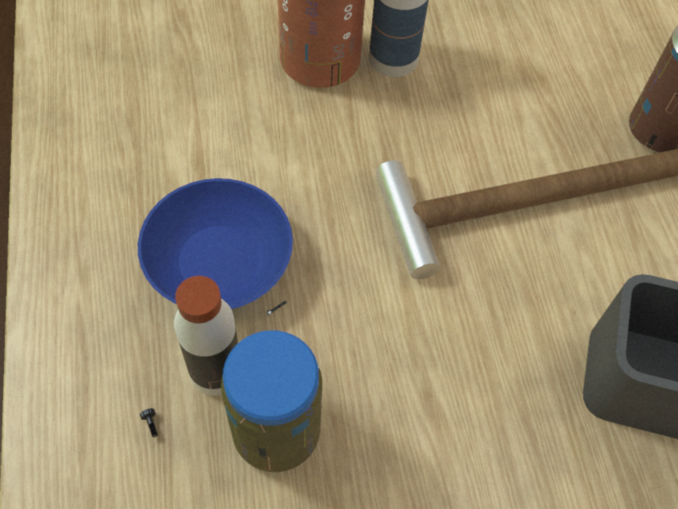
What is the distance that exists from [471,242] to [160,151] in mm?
302

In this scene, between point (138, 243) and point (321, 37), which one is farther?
point (321, 37)

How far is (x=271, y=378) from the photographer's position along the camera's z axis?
1.835ft

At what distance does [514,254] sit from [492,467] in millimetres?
195

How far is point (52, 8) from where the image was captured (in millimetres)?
882

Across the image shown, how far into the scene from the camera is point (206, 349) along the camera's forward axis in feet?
1.967

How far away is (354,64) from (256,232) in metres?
0.207

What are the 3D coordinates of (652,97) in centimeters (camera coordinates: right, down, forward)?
(28.7, -14.4, 77.4)

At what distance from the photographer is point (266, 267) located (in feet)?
2.387

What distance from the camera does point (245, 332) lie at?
2.323ft

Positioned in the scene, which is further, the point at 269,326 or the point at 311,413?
the point at 269,326

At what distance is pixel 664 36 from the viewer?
0.892 meters

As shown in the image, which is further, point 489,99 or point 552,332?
point 489,99

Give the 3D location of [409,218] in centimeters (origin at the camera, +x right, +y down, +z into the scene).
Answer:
(6.2, -3.1, 73.8)

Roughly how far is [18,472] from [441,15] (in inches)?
23.75

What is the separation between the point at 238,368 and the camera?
562mm

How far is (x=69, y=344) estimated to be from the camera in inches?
27.44
